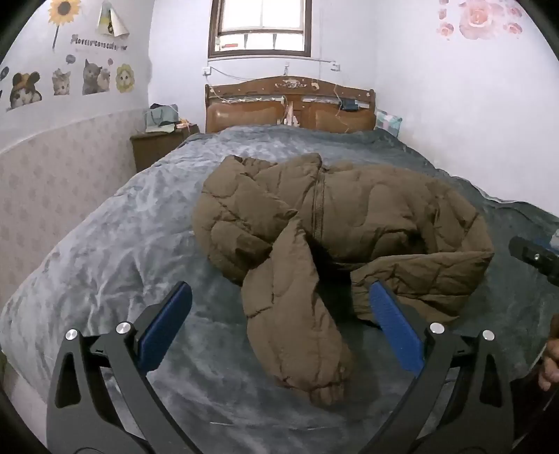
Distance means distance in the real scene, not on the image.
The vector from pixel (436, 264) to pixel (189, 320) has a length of 0.47 meters.
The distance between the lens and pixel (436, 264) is 0.31 meters.
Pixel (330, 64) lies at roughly 1.82 meters from the camera.
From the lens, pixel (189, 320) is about 0.36 meters away.
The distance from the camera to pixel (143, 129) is 1.87 meters.
